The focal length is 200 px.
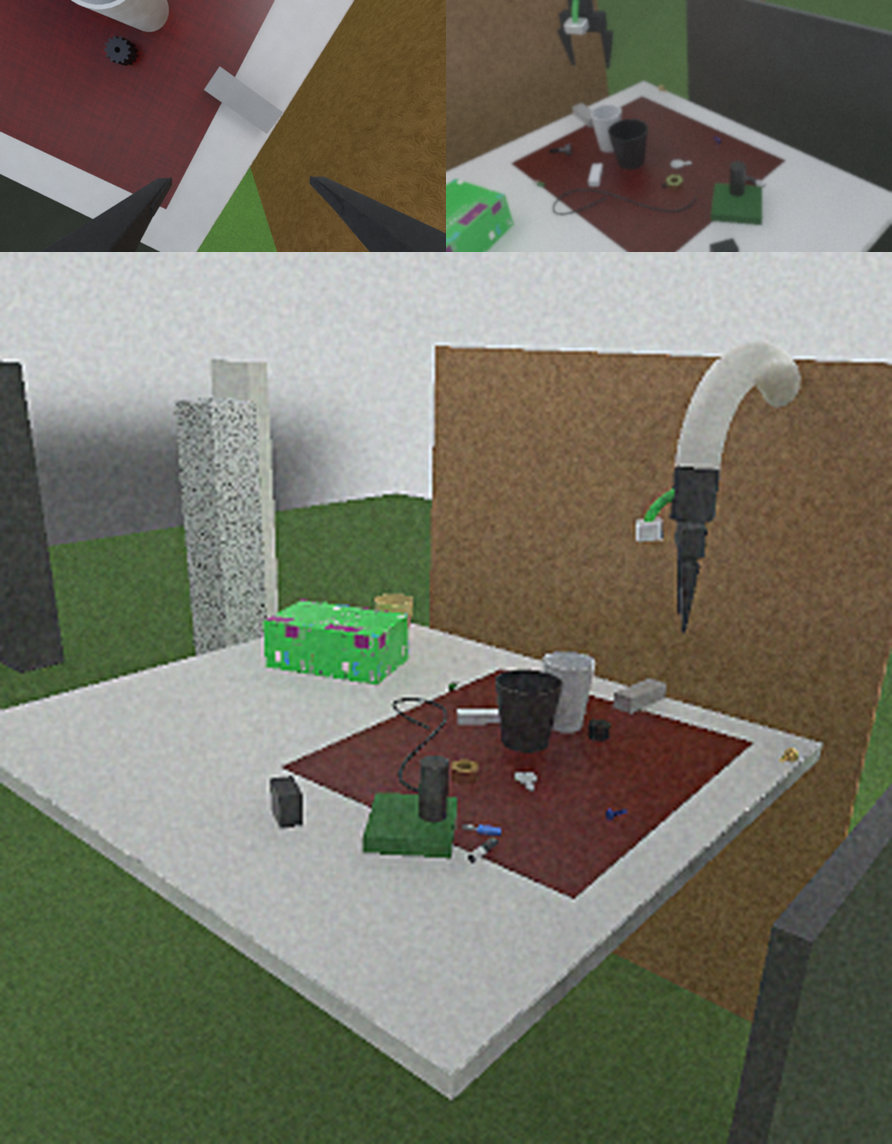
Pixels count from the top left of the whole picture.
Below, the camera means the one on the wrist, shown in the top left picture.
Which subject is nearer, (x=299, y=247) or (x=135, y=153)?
(x=135, y=153)

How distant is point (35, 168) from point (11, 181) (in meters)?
0.36

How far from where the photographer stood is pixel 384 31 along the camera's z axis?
532 millimetres

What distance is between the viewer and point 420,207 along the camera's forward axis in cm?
25.8

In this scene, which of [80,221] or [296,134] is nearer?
[80,221]

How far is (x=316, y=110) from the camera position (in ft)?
2.15

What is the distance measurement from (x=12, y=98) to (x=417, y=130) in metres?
0.58

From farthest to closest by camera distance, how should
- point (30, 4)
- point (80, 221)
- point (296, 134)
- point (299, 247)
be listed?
point (296, 134) → point (80, 221) → point (299, 247) → point (30, 4)

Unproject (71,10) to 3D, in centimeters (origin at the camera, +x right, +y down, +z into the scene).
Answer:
(-18.2, -13.9, 23.8)

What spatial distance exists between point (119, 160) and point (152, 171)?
0.05 meters

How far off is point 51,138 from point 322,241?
1.552 ft

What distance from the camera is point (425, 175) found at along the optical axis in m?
0.27

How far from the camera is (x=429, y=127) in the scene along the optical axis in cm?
29.7

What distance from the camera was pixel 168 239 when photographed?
0.971 feet

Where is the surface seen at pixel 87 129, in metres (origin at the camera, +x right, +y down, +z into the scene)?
(-0.181, 0.004, 0.264)

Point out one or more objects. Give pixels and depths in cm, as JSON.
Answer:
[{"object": "gear", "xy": [125, 53], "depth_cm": 22.5}, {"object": "block", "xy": [243, 100], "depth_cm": 23.0}]

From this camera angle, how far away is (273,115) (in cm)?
23.3

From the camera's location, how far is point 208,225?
11.44 inches
